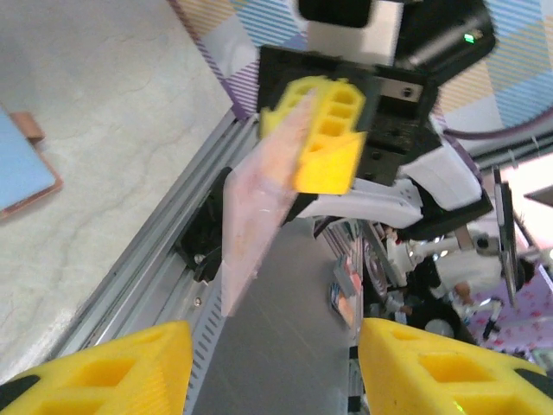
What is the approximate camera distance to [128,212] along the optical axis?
36.4cm

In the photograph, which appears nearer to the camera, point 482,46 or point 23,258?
point 482,46

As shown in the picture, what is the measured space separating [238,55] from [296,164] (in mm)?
596

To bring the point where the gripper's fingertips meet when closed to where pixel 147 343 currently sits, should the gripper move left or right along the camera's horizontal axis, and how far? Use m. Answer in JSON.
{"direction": "left", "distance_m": 0.029}

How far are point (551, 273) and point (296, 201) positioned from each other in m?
4.460

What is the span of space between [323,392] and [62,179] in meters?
0.536

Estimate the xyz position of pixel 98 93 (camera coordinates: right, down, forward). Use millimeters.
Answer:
(-195, -130, 380)

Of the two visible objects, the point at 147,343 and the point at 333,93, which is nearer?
the point at 147,343

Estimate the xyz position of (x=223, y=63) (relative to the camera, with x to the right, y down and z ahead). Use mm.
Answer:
(-97, -291, 679)

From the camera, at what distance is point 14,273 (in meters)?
0.254

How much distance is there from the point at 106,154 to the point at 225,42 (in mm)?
404

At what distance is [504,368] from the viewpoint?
0.063m

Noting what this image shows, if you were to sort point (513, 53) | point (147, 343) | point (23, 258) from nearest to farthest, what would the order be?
point (147, 343) < point (23, 258) < point (513, 53)

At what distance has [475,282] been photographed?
117.71 inches

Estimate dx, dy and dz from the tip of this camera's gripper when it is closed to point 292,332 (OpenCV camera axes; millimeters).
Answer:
(34, 173, 479)

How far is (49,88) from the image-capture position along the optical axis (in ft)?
1.081

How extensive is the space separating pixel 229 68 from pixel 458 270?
298.0 centimetres

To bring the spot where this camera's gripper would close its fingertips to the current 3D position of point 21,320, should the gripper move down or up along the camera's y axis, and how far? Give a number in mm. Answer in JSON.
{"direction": "down", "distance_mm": 47}

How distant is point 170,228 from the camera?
416mm

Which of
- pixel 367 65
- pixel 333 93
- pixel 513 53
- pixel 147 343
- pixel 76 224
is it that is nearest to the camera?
pixel 147 343

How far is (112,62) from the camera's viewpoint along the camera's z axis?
0.415 m

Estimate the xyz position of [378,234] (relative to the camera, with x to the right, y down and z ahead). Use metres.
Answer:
(0.414, 0.101, 1.310)

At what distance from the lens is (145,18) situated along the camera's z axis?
50.3cm

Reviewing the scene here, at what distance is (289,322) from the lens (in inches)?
22.69

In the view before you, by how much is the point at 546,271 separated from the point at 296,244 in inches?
165.15

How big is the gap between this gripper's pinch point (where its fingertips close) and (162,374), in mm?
32

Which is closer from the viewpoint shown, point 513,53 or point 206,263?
point 206,263
